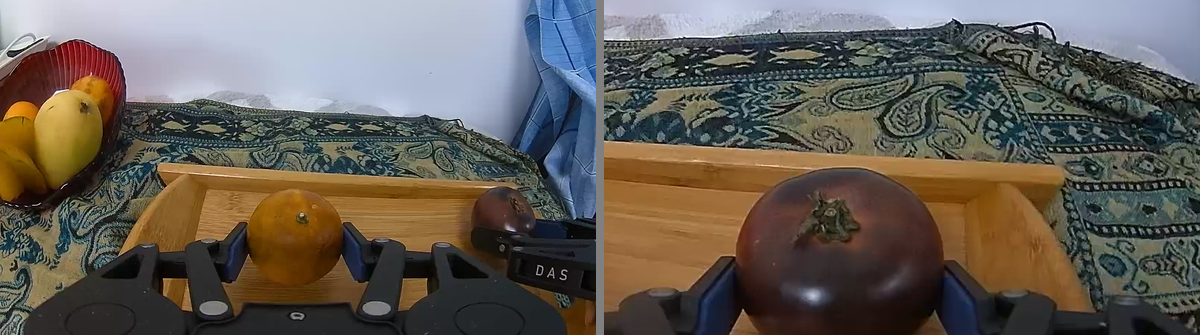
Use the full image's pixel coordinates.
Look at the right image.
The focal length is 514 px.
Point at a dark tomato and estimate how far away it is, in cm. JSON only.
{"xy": [837, 266], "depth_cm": 11.6}
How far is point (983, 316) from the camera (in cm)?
9.3
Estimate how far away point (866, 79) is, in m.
0.327
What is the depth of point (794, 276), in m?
0.117
